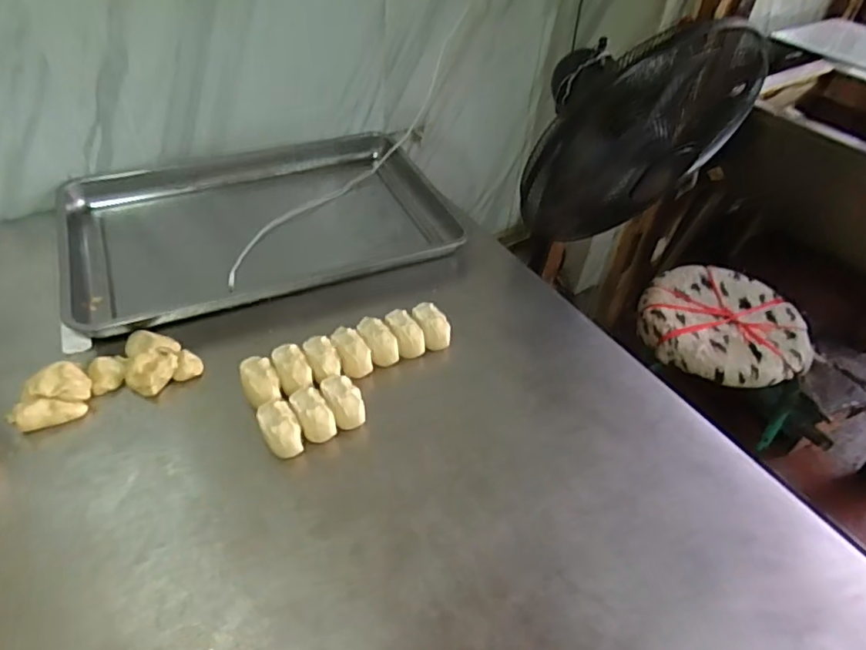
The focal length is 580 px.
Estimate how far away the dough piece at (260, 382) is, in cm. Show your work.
Opposite edges: (249, 356), (268, 402)
True size ~ 6.3 cm
Size in the image = sqrt((268 - 249)**2 + (402 - 356)**2) = 50 px
Depth = focal length * true size / size in the image = 580 * 6.3 / 50 = 73.1 cm
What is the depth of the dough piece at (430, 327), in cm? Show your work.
Opposite edges: (423, 302), (444, 349)
True size ~ 7.4 cm
Size in the image = sqrt((444 - 423)**2 + (349 - 302)**2) = 51 px
Depth = focal length * true size / size in the image = 580 * 7.4 / 51 = 84.2 cm
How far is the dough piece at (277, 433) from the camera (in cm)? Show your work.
Opposite edges: (269, 401), (292, 458)
True size ~ 7.4 cm
Size in the image = sqrt((292 - 269)**2 + (458 - 401)**2) = 61 px
Depth = focal length * true size / size in the image = 580 * 7.4 / 61 = 70.4 cm
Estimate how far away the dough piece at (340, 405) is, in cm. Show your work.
Opposite edges: (332, 375), (358, 427)
True size ~ 7.4 cm
Size in the image = sqrt((358 - 332)**2 + (427 - 375)**2) = 58 px
Depth = focal length * true size / size in the image = 580 * 7.4 / 58 = 74.0 cm
